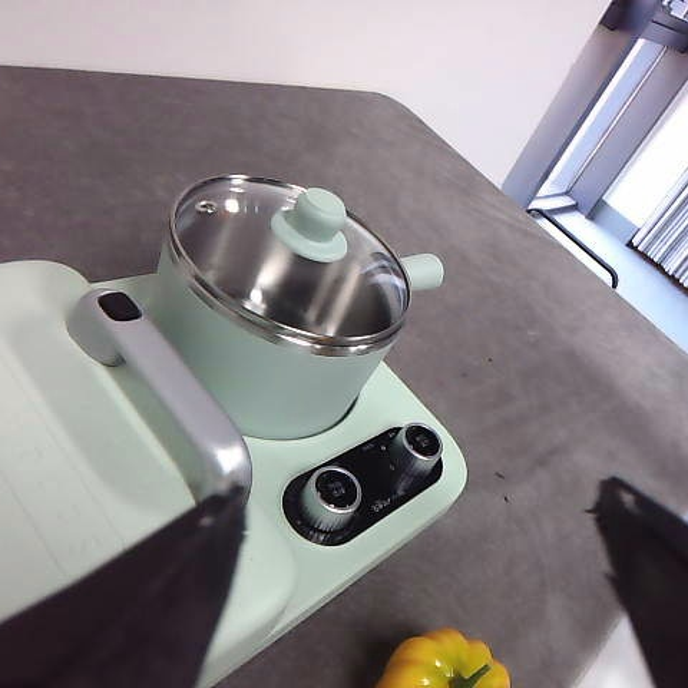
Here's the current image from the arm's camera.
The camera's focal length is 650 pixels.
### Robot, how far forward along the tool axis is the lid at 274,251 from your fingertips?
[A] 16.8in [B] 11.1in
B

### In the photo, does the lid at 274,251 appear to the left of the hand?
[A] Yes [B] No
A

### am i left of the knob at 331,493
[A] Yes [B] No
B

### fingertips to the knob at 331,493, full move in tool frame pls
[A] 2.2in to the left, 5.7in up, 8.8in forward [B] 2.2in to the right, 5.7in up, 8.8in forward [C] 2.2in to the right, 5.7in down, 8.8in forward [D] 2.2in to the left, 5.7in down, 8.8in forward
D

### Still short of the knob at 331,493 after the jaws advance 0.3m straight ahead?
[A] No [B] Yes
A

